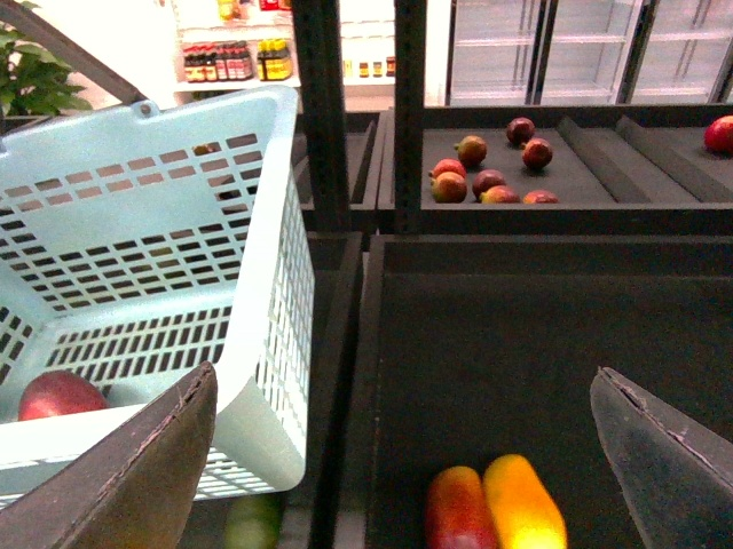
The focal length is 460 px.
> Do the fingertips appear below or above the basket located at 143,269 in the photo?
Below.
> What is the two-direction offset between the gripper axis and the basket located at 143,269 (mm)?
244 mm to the left, 160 mm down.
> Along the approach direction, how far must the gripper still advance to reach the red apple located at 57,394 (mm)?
189 mm.
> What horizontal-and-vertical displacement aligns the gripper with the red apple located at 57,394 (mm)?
254 mm to the left, 189 mm down.
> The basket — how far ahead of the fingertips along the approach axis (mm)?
342 mm.
